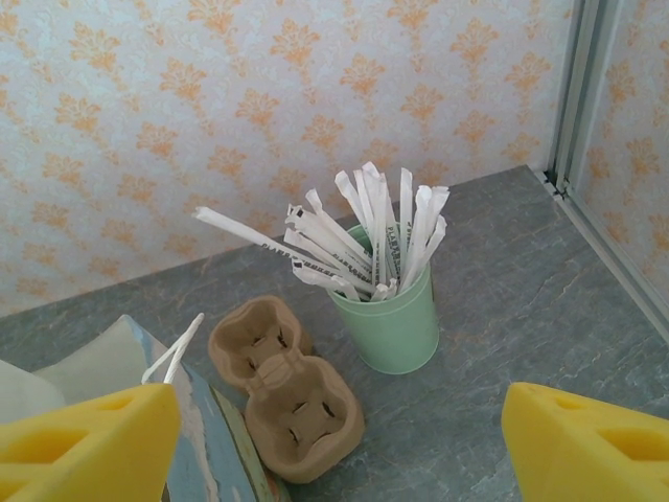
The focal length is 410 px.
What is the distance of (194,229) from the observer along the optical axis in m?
0.67

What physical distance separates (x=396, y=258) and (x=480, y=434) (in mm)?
201

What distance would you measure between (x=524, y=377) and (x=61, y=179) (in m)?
0.65

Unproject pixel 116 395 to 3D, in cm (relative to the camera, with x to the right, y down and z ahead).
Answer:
(-4.6, 3.0, 8.3)

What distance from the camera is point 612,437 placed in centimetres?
7.0

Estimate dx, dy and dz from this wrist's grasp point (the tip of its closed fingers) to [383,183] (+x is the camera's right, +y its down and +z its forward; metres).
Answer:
(0.042, -0.096, 0.298)

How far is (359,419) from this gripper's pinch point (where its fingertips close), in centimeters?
34.4

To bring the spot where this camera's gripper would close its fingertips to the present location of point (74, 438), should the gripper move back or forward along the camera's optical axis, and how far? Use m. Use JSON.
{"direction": "back", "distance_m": 0.023}

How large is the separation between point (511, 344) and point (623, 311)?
0.436 ft

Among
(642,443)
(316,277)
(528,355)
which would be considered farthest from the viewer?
(528,355)

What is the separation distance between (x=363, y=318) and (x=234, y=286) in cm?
31.2

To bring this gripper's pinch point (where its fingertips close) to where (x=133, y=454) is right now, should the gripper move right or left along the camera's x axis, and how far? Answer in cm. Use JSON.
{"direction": "left", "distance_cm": 3.8}

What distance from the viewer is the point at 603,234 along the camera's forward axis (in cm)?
58.0

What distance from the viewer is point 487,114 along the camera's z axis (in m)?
0.58

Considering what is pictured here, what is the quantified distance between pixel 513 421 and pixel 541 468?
0.49 inches

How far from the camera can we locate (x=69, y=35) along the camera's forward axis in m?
0.45

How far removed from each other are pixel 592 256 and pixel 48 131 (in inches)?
28.21

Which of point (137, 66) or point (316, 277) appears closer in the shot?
point (316, 277)

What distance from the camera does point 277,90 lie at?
0.52 meters

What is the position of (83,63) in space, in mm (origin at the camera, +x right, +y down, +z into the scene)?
(-296, -213, 468)

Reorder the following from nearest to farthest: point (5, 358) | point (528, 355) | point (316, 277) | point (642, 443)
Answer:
point (642, 443) < point (316, 277) < point (528, 355) < point (5, 358)

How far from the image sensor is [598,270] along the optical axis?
19.98 inches

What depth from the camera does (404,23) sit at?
480 mm

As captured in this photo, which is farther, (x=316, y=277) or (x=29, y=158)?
(x=29, y=158)

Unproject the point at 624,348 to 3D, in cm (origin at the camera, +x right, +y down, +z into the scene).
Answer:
(31.1, 11.0, 44.0)

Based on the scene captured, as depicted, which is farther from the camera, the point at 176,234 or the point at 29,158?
the point at 176,234

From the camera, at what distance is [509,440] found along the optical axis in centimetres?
9.2
